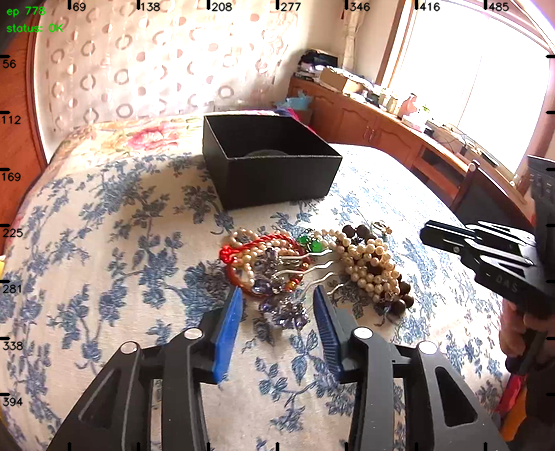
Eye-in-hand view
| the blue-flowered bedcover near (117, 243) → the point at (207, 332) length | 14.2 centimetres |
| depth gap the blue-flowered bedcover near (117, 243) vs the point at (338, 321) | 7.4 centimetres |
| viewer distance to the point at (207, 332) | 7.6 centimetres |
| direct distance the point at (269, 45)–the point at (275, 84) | 43.3 centimetres |
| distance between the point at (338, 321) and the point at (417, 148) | 139.2 centimetres |
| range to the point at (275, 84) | 187.6 centimetres |
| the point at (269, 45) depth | 153.9 centimetres |
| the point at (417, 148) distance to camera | 108.6 centimetres |
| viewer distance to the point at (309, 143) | 26.7 centimetres |
